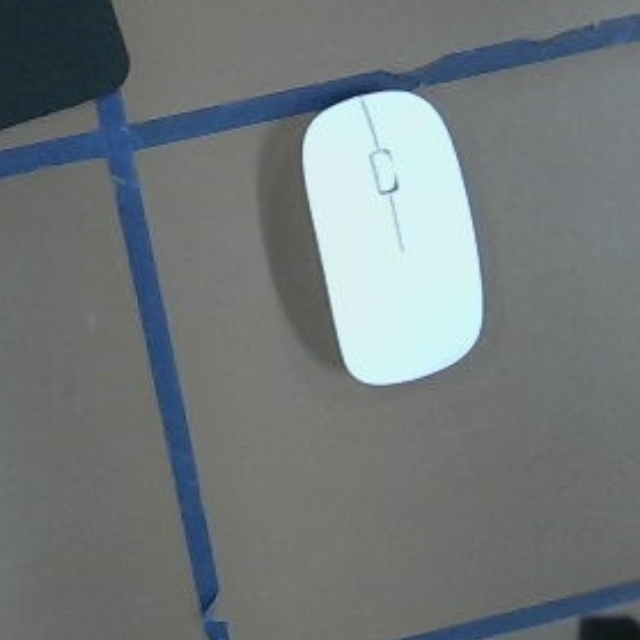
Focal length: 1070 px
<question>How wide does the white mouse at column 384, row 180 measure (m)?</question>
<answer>Side to side, the width of the white mouse at column 384, row 180 is about 0.057 metres.</answer>
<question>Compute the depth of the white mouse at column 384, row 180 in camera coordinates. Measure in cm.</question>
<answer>In this image, the depth of the white mouse at column 384, row 180 is roughly 38.8 centimetres.</answer>
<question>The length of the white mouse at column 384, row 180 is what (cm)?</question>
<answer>The actual length of the white mouse at column 384, row 180 is close to 11.0 centimetres.</answer>
